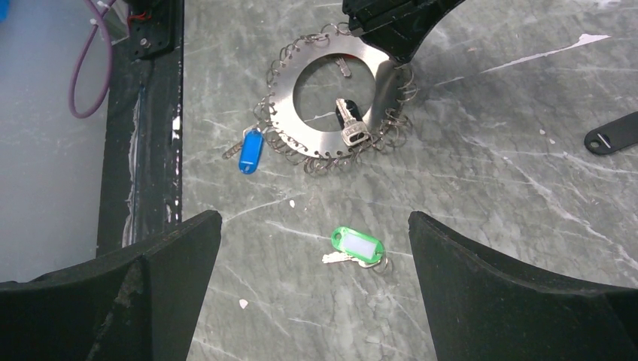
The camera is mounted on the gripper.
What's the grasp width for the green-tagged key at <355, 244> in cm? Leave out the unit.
2.2
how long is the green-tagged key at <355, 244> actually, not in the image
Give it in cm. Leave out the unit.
4.9
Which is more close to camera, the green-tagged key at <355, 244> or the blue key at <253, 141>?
green-tagged key
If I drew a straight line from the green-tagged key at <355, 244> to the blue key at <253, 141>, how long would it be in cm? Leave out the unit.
15.5
